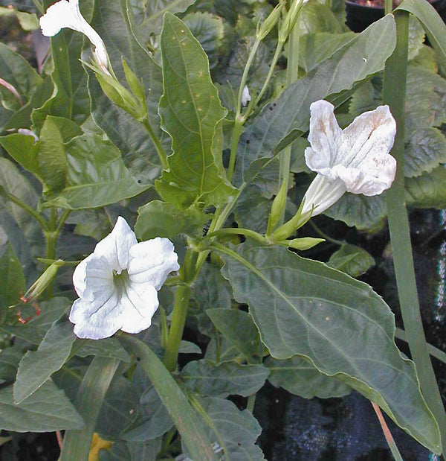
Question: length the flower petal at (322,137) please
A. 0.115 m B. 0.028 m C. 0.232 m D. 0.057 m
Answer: B. 0.028 m

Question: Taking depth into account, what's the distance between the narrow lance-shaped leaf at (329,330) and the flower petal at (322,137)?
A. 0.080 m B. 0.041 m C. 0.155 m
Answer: A. 0.080 m

